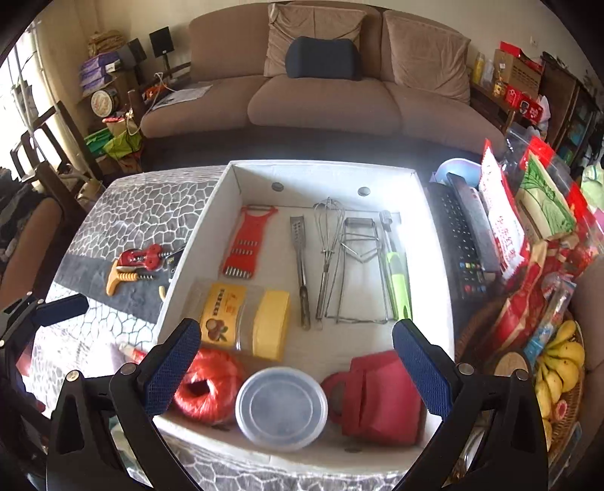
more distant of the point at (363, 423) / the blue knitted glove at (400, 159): Not in the image
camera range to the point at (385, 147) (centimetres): 86.5
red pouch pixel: (378, 397)
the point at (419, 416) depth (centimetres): 17.8
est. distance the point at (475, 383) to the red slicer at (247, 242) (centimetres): 36.1
